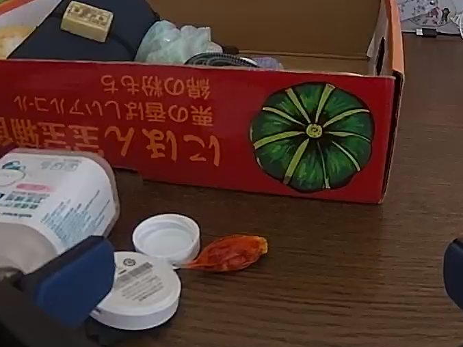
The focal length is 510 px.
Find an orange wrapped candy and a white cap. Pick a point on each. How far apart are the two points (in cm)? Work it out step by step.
Orange wrapped candy: at (229, 253), depth ≈ 21.1 cm
White cap: at (166, 239), depth ≈ 21.9 cm
Gap in the image plane ≈ 2.9 cm
Depth gap = 21.9 − 21.1 = 0.8 cm
Distance = √(gap in the image plane² + depth gap²) = √(2.9² + 0.8²) = 3.0 cm
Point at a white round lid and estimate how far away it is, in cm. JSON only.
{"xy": [139, 291], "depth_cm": 18.3}
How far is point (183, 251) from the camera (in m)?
0.213
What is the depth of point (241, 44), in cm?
47.1
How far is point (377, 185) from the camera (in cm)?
25.1
